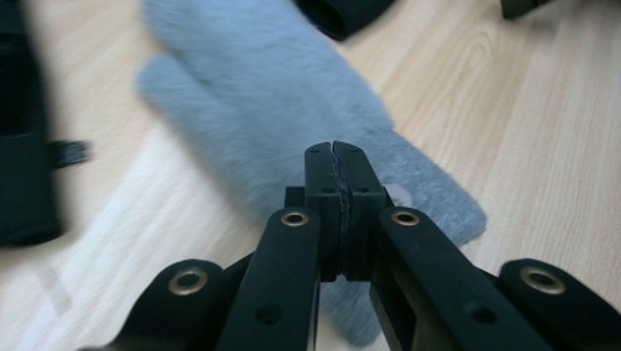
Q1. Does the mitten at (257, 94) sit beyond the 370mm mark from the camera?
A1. No

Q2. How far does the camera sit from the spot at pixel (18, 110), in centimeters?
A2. Approx. 14.6cm

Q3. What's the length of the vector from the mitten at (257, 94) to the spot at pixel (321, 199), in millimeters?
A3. Approx. 101mm

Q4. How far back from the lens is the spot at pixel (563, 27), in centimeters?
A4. Approx. 24.3cm

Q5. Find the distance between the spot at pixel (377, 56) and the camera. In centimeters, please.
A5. Approx. 20.5cm

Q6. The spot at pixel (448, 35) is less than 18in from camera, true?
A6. Yes

